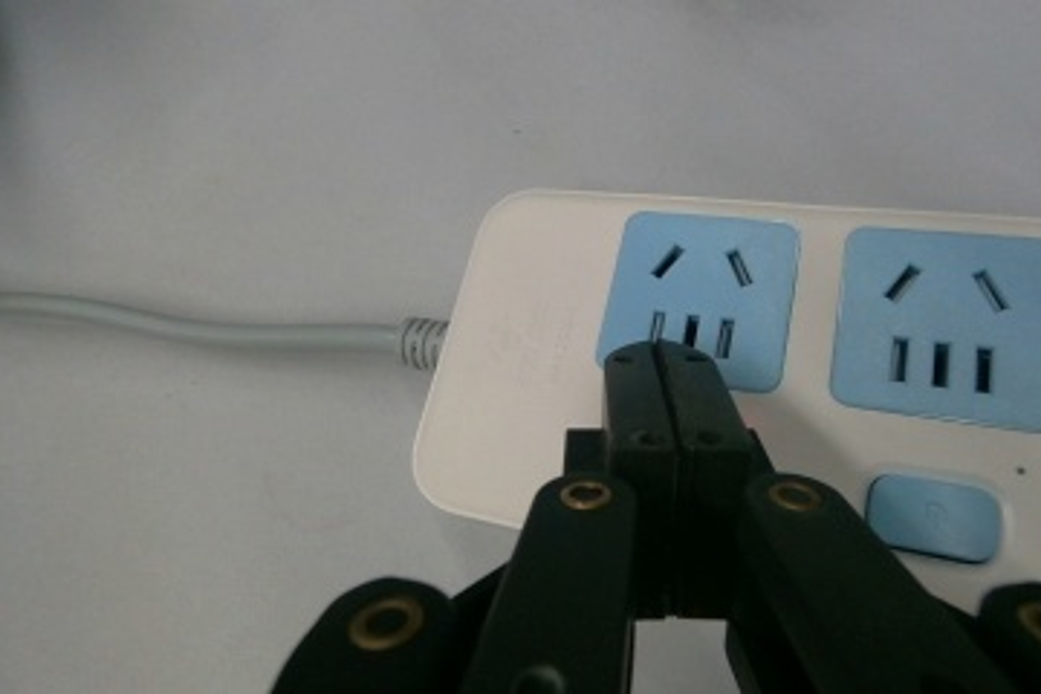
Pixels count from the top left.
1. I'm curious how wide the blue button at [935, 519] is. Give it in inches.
0.4 inches
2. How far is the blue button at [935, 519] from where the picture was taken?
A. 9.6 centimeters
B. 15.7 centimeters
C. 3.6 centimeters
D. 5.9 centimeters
A
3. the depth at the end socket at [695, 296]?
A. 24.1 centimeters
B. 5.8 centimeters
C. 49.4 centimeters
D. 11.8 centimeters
D
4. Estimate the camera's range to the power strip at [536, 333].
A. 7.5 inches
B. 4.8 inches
B
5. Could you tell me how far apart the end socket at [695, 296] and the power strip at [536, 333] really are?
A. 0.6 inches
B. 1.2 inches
B
